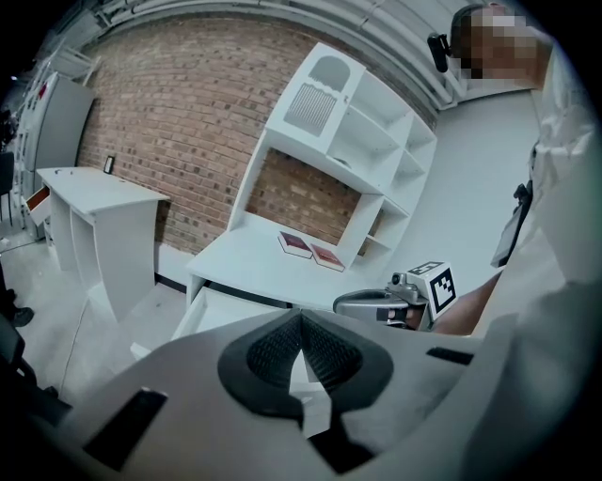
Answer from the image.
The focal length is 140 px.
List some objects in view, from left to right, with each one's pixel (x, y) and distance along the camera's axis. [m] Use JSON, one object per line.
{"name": "white desk", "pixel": [250, 258], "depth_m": 0.506}
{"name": "red book", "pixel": [292, 244], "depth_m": 0.735}
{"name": "red book", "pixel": [323, 256], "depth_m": 0.809}
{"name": "white cabinet", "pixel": [333, 116], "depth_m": 0.536}
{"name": "white desk with hutch", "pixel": [334, 116], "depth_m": 0.535}

